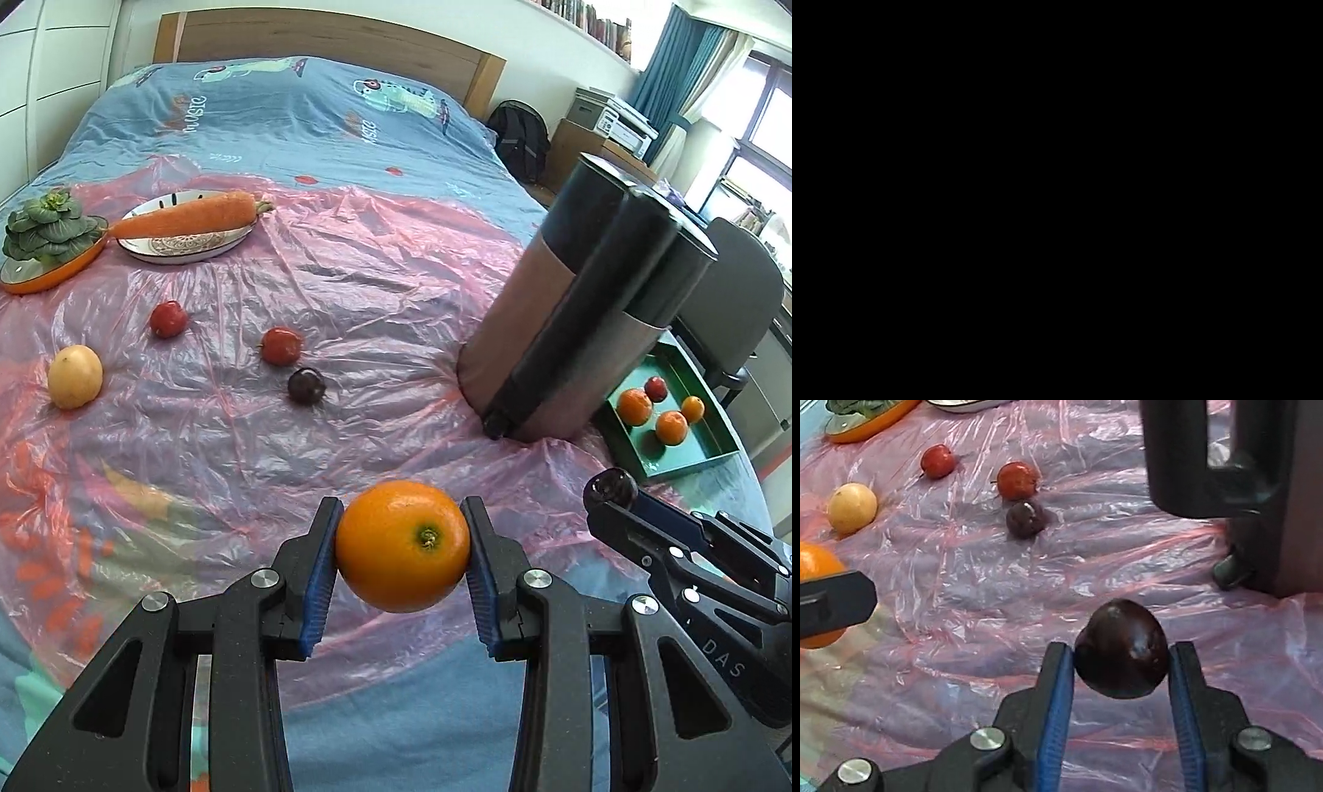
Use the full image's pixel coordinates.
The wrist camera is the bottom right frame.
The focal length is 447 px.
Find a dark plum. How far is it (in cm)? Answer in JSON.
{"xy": [1123, 649], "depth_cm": 11.1}
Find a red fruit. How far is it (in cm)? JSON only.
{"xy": [1016, 479], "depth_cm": 34.4}
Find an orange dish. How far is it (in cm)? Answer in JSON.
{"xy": [872, 423], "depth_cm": 51.1}
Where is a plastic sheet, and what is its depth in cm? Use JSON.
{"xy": [1118, 459], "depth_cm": 35.5}
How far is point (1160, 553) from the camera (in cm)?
28.8
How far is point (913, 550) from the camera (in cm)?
33.4
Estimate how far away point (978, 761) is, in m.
0.07
